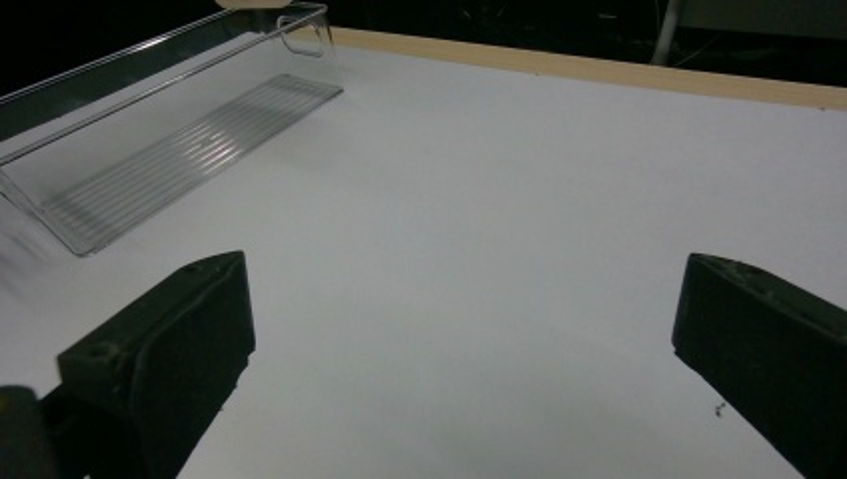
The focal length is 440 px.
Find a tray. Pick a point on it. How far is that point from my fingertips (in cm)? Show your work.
Where the fingertips would meet: pixel (457, 264), depth: about 11.2 cm
Tray: pixel (166, 132), depth: about 37.4 cm
Ahead = object depth - fingertip depth = 37.4 - 11.2 = 26.2 cm
Right of the fingertips: about -23.1 cm
Down from the fingertips: about -9.9 cm
Distance = sqrt(ahead^2 + right^2 + down^2) = sqrt(26.2^2 + (-23.1)^2 + (-9.9)^2) = 36.3 cm
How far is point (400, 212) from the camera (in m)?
0.267
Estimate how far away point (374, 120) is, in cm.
35.4
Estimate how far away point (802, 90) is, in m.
0.353
